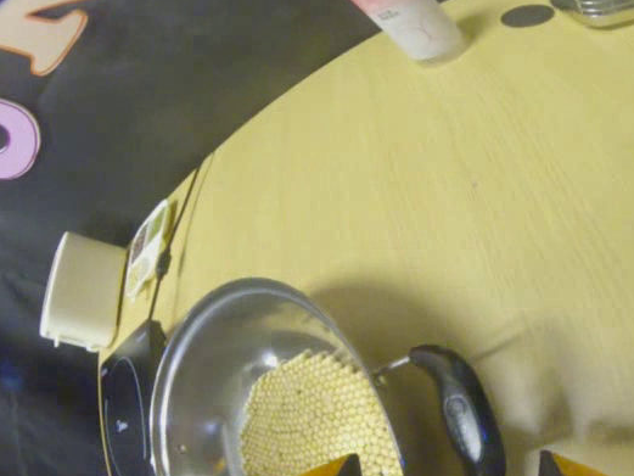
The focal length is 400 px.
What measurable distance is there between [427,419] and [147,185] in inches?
24.52

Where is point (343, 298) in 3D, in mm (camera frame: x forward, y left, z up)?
(296, -20, -52)

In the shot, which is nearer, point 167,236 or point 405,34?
point 405,34

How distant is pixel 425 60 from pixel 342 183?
163mm

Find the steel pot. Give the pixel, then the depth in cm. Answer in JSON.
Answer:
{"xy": [209, 396], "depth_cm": 31.8}

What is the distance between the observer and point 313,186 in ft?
1.270

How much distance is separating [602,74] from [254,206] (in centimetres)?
37.8

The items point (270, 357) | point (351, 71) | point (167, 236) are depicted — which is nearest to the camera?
point (270, 357)

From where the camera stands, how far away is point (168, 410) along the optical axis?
1.008 feet

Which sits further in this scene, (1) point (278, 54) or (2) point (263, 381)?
(1) point (278, 54)

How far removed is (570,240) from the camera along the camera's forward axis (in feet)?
0.622

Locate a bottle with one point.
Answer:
(398, 0)

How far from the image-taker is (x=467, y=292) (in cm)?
22.4

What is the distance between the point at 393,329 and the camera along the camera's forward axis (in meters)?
0.252

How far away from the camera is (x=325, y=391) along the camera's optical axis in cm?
26.6

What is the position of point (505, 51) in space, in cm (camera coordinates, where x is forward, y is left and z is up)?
(29.4, -15.0, 20.5)

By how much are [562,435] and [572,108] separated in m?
0.247

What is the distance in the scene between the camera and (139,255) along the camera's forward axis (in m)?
0.662

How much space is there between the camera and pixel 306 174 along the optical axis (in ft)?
1.338
